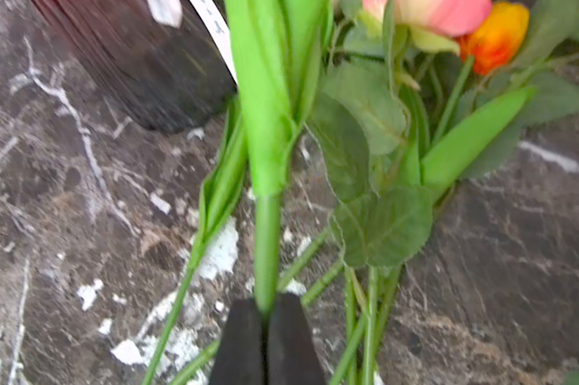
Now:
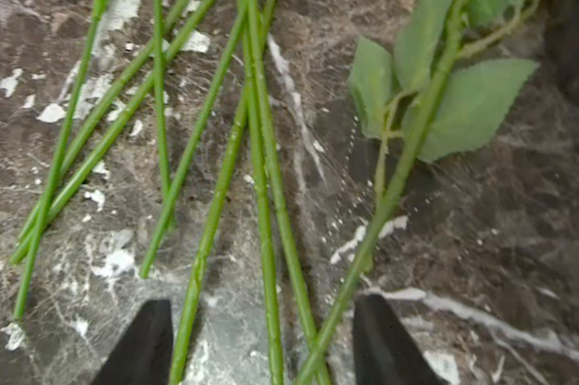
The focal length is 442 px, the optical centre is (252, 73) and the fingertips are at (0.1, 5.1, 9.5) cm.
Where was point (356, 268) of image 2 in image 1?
out of view
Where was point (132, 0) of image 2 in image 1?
[229, 250]
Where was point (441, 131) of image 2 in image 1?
out of view
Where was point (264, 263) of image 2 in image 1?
out of view
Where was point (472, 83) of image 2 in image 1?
out of view
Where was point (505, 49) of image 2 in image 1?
out of view
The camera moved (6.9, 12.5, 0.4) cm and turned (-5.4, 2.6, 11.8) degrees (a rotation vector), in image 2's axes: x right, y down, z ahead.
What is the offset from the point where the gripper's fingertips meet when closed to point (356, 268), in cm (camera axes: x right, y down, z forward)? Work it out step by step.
Same point in image 1: out of view, so can't triangulate
Depth ≈ 17.8 cm
Right of the camera ≈ 4.2 cm
Down from the camera ≈ 7.3 cm
Offset = (right, down, depth) − fingertips = (4.2, 7.3, 17.8) − (0.1, 5.1, 9.5) = (4.1, 2.2, 8.3) cm
Between the fingers? no
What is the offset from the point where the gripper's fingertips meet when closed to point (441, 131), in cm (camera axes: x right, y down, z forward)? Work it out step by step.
Same point in image 1: out of view, so can't triangulate
Depth ≈ 17.4 cm
Right of the camera ≈ 7.4 cm
Down from the camera ≈ 2.1 cm
Offset = (right, down, depth) − fingertips = (7.4, 2.1, 17.4) − (0.1, 5.1, 9.5) = (7.3, -3.0, 7.9) cm
Between the fingers? no
